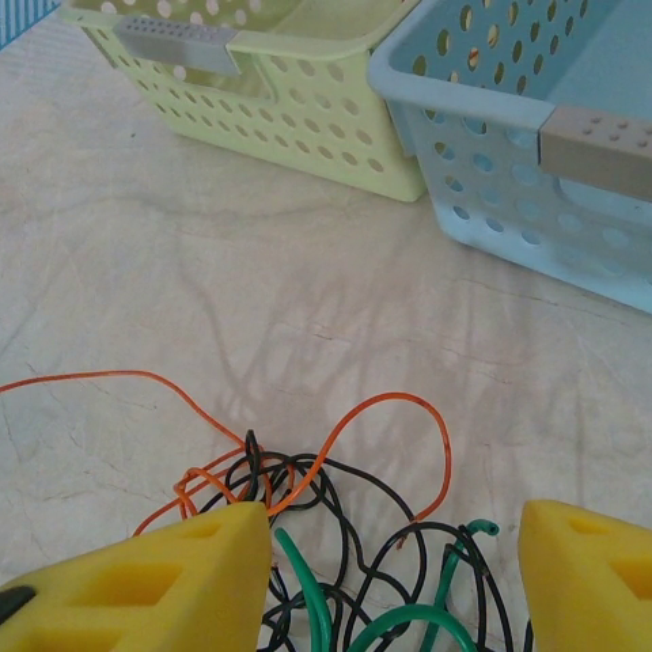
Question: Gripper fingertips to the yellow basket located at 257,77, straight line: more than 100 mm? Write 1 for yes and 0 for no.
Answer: 1

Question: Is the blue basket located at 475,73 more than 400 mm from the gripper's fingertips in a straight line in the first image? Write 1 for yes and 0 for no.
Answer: 0

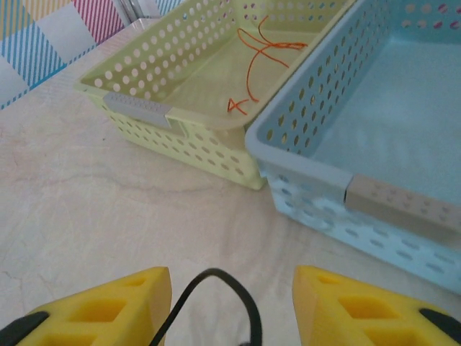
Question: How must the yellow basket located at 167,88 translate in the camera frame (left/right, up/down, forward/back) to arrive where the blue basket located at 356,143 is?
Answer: 190 mm to the right, 86 mm down, 125 mm back.

